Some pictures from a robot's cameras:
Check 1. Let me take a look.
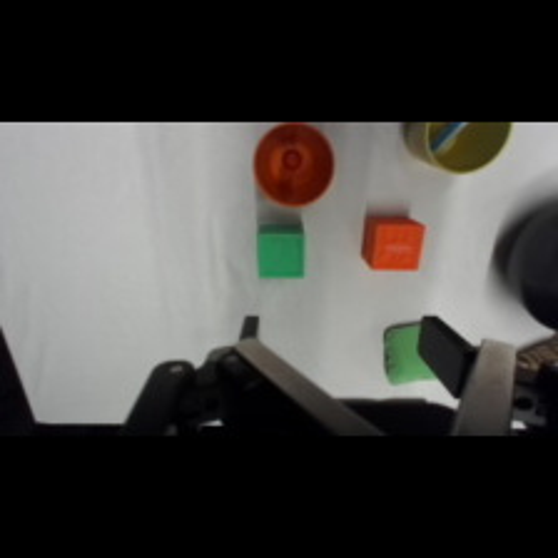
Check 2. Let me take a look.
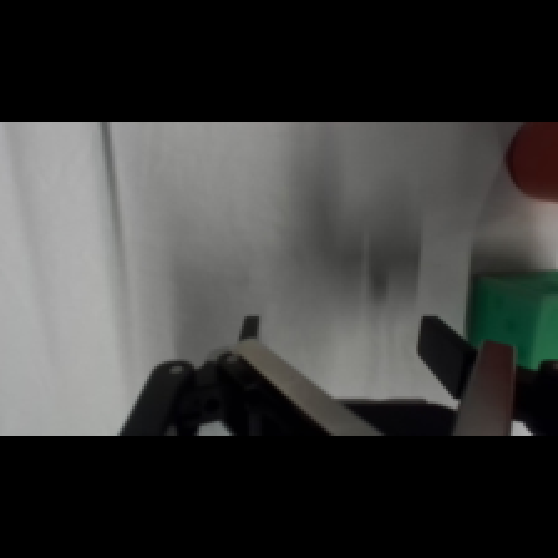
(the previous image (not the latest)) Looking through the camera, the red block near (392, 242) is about 13.6 inches away.
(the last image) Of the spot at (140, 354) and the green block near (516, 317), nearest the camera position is the green block near (516, 317).
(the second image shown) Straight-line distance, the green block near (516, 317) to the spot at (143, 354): 9.2 inches.
